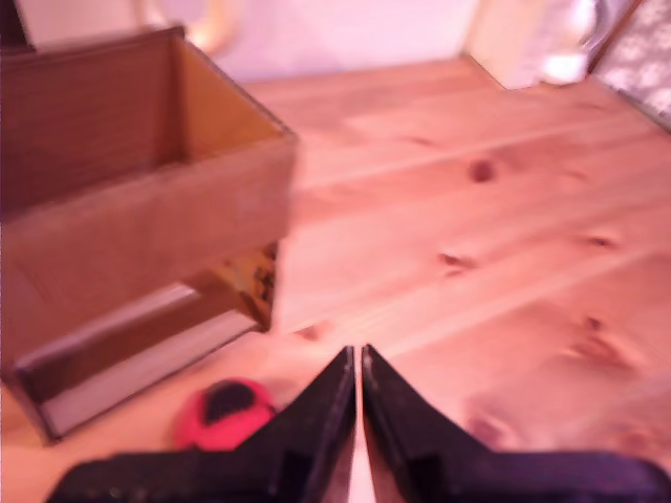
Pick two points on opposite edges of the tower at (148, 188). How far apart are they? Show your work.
Actual size ≈ 20.3 cm
Edges: (148, 32), (150, 384)
Size in the image = √((150 - 148)² + (384 - 32)²) = 352 px
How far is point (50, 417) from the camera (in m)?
0.267
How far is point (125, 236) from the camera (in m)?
0.186
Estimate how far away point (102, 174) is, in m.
0.289
